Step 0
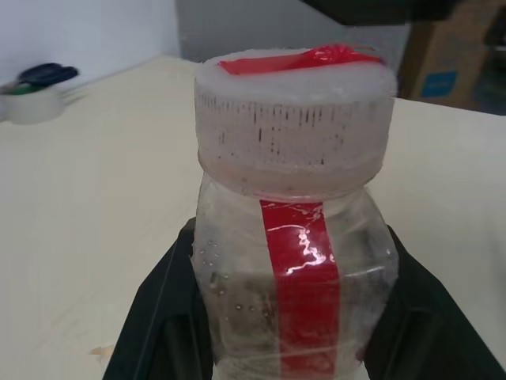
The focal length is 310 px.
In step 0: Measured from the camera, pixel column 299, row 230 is 6.1 centimetres away.
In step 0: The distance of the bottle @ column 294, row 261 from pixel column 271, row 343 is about 2.0 centimetres.
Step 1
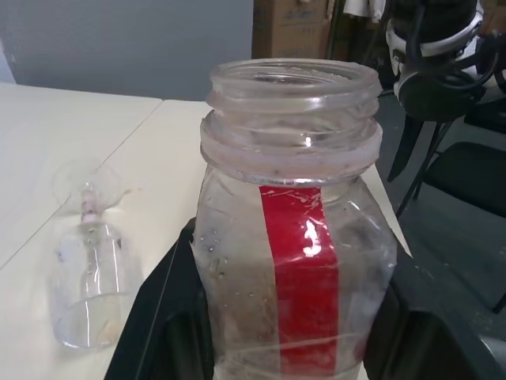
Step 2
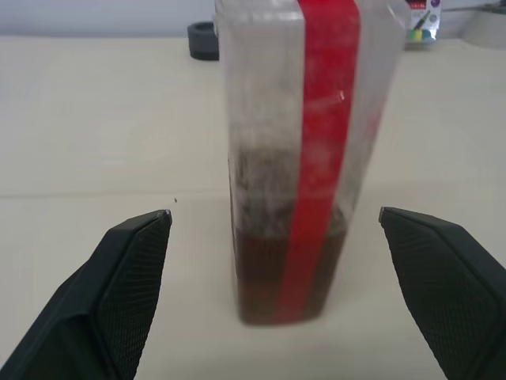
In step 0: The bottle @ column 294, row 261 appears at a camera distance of 5.8 centimetres.
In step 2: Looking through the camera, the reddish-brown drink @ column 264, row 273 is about 12.1 centimetres away.
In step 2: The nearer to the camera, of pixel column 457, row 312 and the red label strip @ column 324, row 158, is pixel column 457, row 312.
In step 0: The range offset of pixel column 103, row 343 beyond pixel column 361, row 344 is 15.0 centimetres.
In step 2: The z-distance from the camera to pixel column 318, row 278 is 12.7 centimetres.
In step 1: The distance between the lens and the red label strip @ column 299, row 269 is 5.7 centimetres.
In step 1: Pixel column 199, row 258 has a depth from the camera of 6.5 centimetres.
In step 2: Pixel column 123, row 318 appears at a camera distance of 6.5 centimetres.
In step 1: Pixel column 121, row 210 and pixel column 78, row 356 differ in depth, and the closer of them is pixel column 78, row 356.
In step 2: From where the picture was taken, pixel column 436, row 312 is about 7.4 centimetres away.
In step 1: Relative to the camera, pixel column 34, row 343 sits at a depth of 22.3 centimetres.
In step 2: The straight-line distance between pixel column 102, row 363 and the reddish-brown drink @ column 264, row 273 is 7.0 centimetres.
